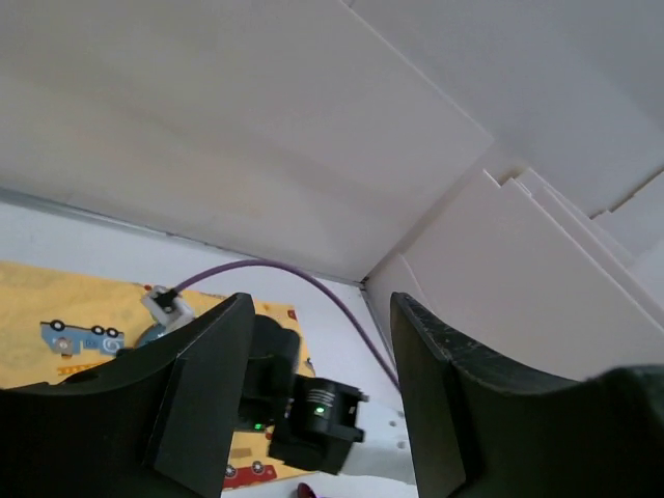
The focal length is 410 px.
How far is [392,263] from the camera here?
1.224 meters

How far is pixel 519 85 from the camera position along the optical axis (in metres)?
0.889

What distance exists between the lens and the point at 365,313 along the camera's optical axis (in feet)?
3.771

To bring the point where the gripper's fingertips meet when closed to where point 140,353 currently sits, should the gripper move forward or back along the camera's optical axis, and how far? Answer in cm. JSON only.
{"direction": "back", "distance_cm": 6.0}

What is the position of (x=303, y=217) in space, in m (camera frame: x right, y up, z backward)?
(-0.076, 0.091, -0.982)

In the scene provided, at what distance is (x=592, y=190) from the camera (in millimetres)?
1288

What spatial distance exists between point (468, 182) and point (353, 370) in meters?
0.576

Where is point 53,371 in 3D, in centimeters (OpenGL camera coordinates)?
(-38.3, -15.9, -54.5)

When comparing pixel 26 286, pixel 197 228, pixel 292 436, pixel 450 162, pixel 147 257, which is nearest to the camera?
pixel 292 436

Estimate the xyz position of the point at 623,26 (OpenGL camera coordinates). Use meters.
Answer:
(0.617, 0.489, -0.861)

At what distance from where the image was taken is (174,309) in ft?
1.315

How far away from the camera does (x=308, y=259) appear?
1.109 meters

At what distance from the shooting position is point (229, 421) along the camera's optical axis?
0.118 m

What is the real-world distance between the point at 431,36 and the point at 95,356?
2.566 ft

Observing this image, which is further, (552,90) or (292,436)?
(552,90)

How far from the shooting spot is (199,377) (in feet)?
0.303

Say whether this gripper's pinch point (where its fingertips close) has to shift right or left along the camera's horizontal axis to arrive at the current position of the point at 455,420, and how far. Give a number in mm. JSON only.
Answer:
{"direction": "right", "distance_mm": 27}

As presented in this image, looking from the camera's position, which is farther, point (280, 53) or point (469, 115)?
point (469, 115)

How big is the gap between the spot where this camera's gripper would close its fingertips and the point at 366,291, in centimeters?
113.5

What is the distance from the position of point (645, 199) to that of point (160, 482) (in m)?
1.621

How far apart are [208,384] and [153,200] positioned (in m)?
0.789

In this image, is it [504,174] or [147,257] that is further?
[504,174]

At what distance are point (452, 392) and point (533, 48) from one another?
968mm

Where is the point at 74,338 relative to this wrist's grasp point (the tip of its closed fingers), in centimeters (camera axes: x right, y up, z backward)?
(-37.7, -10.7, -44.0)

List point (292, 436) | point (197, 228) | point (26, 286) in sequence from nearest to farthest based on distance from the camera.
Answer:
point (292, 436)
point (26, 286)
point (197, 228)

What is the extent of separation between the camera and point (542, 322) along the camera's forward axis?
87.4cm

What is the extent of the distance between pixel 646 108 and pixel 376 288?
0.884 metres
